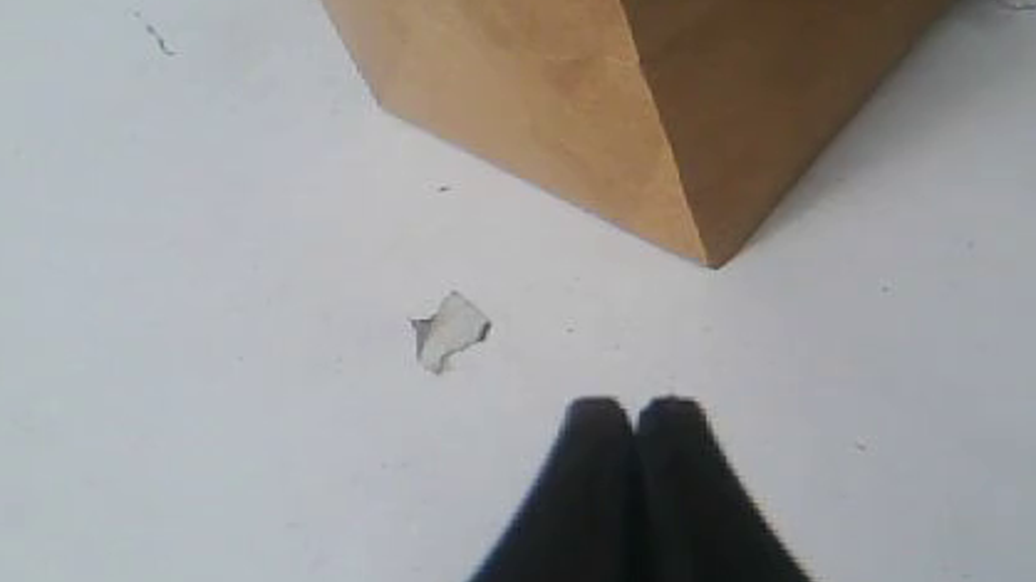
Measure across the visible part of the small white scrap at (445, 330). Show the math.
Physical span ≈ 2.0 cm
Opposite edges: (414, 354), (476, 308)
Apparent span = √((476 − 414)² + (354 − 308)²) = 77 px
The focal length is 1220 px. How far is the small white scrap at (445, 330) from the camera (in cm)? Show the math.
Depth = focal length × physical span / apparent span = 1220 × 2.0 / 77 = 31.7 cm
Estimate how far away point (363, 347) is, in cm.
32.8
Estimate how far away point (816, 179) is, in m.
0.331
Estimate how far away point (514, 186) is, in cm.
36.0
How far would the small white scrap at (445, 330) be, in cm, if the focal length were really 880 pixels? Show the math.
Depth = focal length × physical span / apparent span = 880 × 2.0 / 77 = 22.9 cm
